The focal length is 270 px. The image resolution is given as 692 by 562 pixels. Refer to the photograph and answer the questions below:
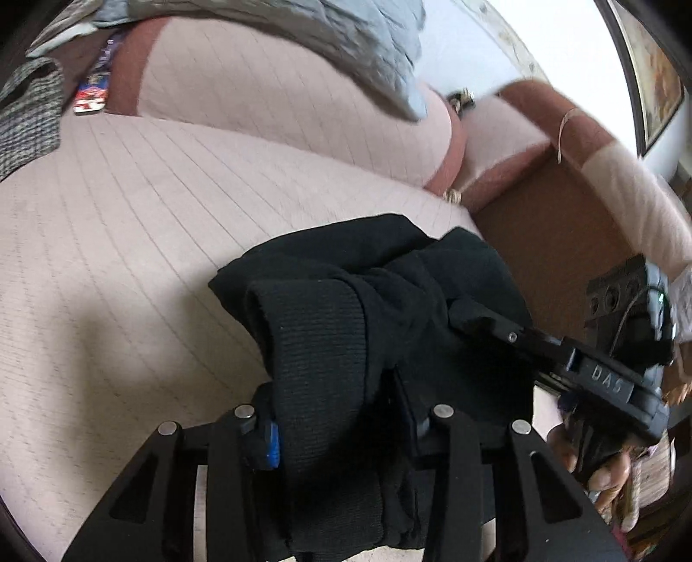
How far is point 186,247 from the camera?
0.206 meters

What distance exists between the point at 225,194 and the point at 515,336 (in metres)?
0.294

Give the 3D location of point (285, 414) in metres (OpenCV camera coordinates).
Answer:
(-0.020, 0.042, 0.082)

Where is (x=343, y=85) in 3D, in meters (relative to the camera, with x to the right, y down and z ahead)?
(-0.001, -0.350, 0.357)

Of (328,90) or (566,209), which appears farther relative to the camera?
(566,209)

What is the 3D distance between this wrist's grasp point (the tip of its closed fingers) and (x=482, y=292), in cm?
9.0

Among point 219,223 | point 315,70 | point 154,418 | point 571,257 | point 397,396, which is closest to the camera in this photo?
point 397,396

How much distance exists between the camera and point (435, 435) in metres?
0.068

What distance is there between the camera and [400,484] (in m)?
0.098

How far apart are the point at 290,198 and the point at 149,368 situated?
0.814 feet

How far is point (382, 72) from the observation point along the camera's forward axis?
329 millimetres

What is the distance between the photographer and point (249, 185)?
288 mm

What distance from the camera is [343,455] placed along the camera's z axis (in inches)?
3.41

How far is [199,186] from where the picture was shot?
0.815 ft

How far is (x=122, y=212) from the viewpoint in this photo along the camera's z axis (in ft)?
0.595

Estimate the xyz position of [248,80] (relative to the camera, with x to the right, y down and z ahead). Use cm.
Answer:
(-15.1, -33.0, 30.1)

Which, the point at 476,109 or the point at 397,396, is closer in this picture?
the point at 397,396

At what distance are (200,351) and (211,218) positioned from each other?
0.135 meters

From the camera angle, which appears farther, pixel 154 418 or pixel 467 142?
pixel 467 142

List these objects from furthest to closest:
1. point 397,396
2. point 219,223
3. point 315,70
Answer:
point 315,70 → point 219,223 → point 397,396

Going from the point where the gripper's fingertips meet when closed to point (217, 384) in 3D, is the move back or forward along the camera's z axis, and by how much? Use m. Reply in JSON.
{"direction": "forward", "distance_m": 0.036}

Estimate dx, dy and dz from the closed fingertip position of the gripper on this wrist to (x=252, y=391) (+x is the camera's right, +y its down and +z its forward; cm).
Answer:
(-6.7, 3.9, 4.7)

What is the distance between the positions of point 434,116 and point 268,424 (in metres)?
0.604

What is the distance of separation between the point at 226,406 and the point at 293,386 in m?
0.111

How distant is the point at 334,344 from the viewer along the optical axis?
93 mm

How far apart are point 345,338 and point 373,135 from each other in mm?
465

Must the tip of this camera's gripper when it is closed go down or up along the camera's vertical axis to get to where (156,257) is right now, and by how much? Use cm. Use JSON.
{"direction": "up", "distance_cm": 6.3}
